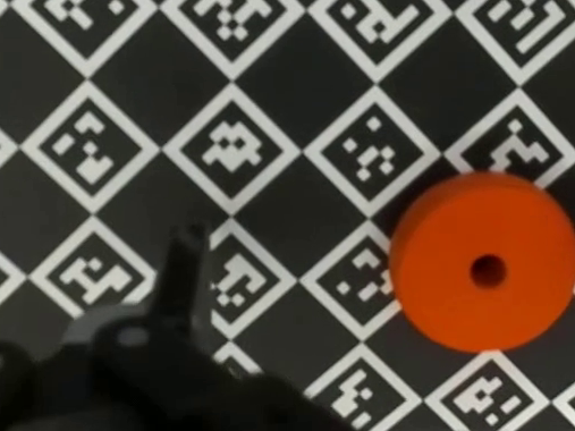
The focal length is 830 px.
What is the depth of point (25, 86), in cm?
16.3
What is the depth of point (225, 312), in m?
0.18
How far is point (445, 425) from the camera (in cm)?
18.5
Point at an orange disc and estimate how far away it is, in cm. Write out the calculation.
Position in the image: (484, 243)
Edges: (485, 174), (485, 351)
Size in the image = 351 − 174 = 177 px
True size ≈ 3.6 cm
Depth = focal length × true size / size in the image = 830 × 3.6 / 177 = 16.9 cm
